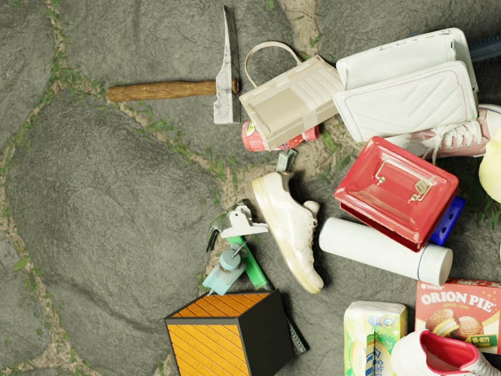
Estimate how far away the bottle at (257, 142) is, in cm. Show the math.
Edges: (241, 131), (318, 137)
Physical size across the view ≈ 14.2 cm
Size in pixels = sqrt((318 - 241)^2 + (137 - 131)^2) = 77 px
Focal length ≈ 570 px
Distance from the camera = focal length * physical size / size in pixels = 570 * 14.2 / 77 = 105.1 cm
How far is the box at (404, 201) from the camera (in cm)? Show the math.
Edges: (351, 167), (441, 217)
Physical size across the view ≈ 16.3 cm
Size in pixels = sqrt((441 - 351)^2 + (217 - 167)^2) = 103 px
Distance from the camera = focal length * physical size / size in pixels = 570 * 16.3 / 103 = 90.2 cm
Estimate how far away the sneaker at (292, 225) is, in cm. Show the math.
Edges: (266, 174), (323, 287)
Physical size across the view ≈ 23.5 cm
Size in pixels = sqrt((323 - 266)^2 + (287 - 174)^2) = 127 px
Distance from the camera = focal length * physical size / size in pixels = 570 * 23.5 / 127 = 105.5 cm
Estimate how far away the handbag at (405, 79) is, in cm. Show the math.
Edges: (333, 102), (473, 69)
Physical size across the view ≈ 21.7 cm
Size in pixels = sqrt((473 - 333)^2 + (102 - 69)^2) = 144 px
Distance from the camera = focal length * physical size / size in pixels = 570 * 21.7 / 144 = 85.9 cm
